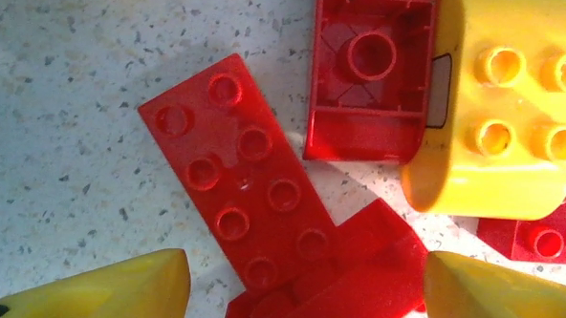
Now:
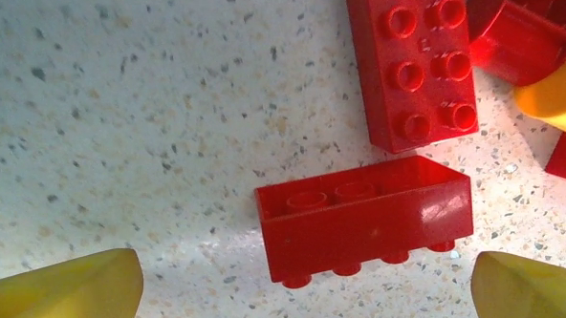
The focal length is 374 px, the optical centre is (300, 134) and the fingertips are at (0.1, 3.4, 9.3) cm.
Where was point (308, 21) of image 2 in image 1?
[146, 172]
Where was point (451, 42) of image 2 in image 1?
[266, 173]
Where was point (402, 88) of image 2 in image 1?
[226, 239]
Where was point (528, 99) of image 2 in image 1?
[406, 184]
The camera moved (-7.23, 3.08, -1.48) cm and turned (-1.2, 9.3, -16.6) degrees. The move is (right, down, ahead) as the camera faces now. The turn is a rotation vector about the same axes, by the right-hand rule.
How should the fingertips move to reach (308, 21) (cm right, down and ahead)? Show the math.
In image 1: (146, 172)
Lens distortion: small
Without the rotation = (146, 172) rotated by (1.2, -9.3, 16.6) degrees = (66, 108)
Shift in x = 66 − 308 = -242 px
Pixels from centre = 66 − 300 = -234 px
Depth = (focal length × move right − pixels from centre × move ahead) ÷ shift = (374 × (-7.23) − (-234) × (-1.48)) ÷ (-242) = (-2704.02 − 346.32) ÷ (-242) = -3050.34 ÷ (-242) = 12.6 cm
Right of the camera = (x − centre x) × depth ÷ focal length = (308 − 300) × 12.6 ÷ 374 = 0.3 cm
Down from the camera = (y − centre y) × depth ÷ focal length = (21 − 134) × 12.6 ÷ 374 = -3.8 cm
Offset = (right, down, depth) − fingertips = (0.3, -3.8, 12.6) − (0.1, 3.4, 9.3) = (0.2, -7.2, 3.3) cm
If I closed now, would that point be between the fingertips? no
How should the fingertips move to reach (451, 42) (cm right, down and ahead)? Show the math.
In image 1: (266, 173)
Lens distortion: small
Without the rotation = (266, 173) rotated by (1.2, -9.3, 16.6) degrees = (195, 146)
Shift in x = 195 − 451 = -256 px
Pixels from centre = 195 − 300 = -105 px
Depth = (focal length × move right − pixels from centre × move ahead) ÷ shift = (374 × (-7.23) − (-105) × (-1.48)) ÷ (-256) = (-2704.02 − 155.4) ÷ (-256) = -2859.42 ÷ (-256) = 11.2 cm
Right of the camera = (x − centre x) × depth ÷ focal length = (451 − 300) × 11.2 ÷ 374 = 4.5 cm
Down from the camera = (y − centre y) × depth ÷ focal length = (42 − 134) × 11.2 ÷ 374 = -2.8 cm
Offset = (right, down, depth) − fingertips = (4.5, -2.8, 11.2) − (0.1, 3.4, 9.3) = (4.4, -6.2, 1.9) cm
If I closed now, would that point be between the fingertips? no
